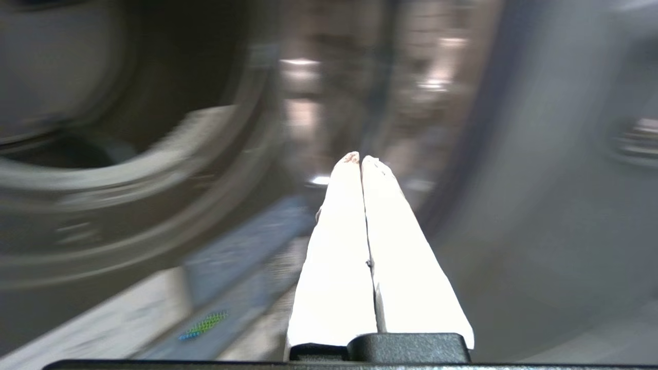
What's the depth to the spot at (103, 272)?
~406 millimetres

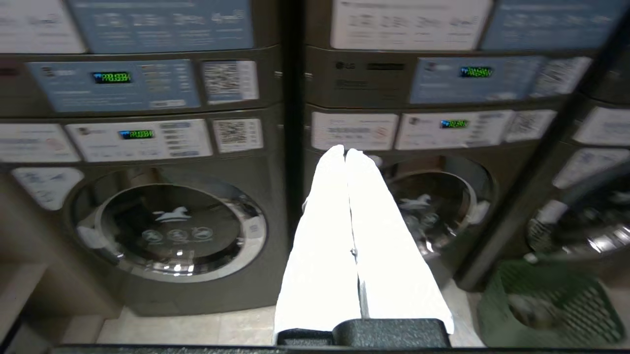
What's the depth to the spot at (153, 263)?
~1086 millimetres

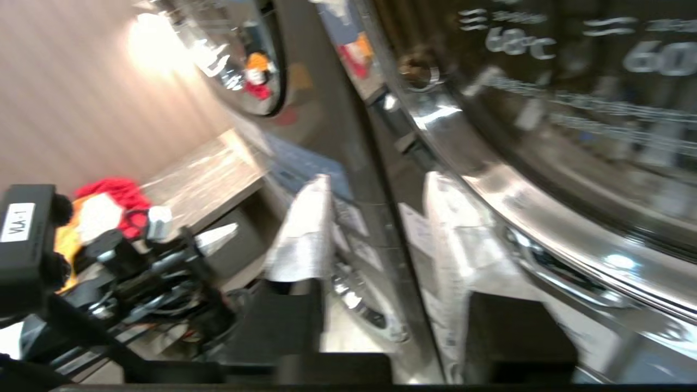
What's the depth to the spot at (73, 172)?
~1407 millimetres

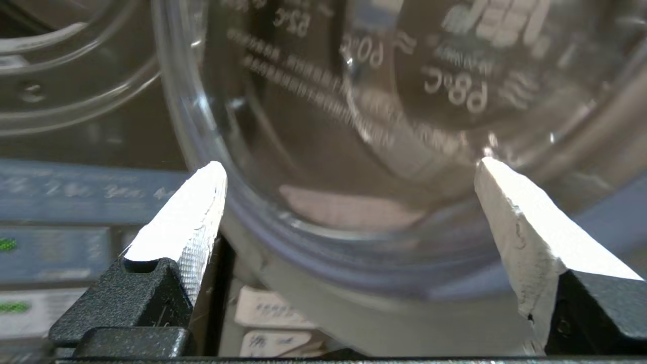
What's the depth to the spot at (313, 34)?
~444 millimetres

